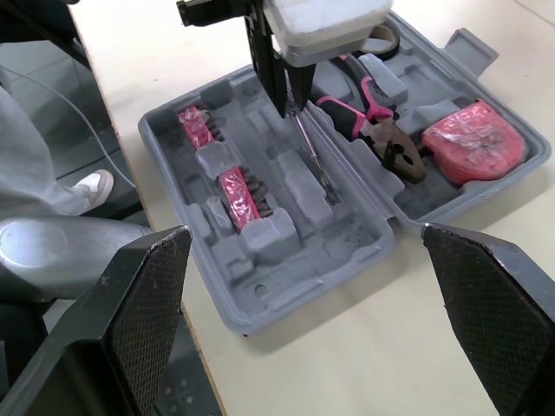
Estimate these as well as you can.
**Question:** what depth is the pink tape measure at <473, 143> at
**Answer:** Approx. 0.229 m.

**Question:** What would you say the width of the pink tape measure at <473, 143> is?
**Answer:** Approx. 0.060 m.

